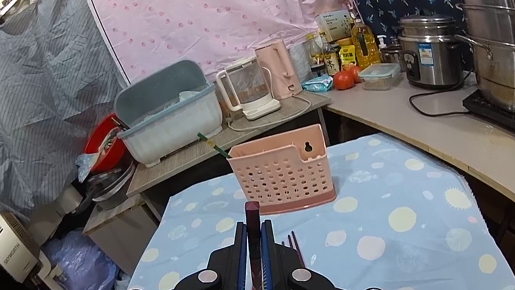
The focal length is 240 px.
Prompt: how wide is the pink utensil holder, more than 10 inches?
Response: no

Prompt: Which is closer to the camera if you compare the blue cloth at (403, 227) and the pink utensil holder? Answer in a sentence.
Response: The closer one is the blue cloth.

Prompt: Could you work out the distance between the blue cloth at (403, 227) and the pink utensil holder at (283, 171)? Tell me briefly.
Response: Close to 9.4 inches.

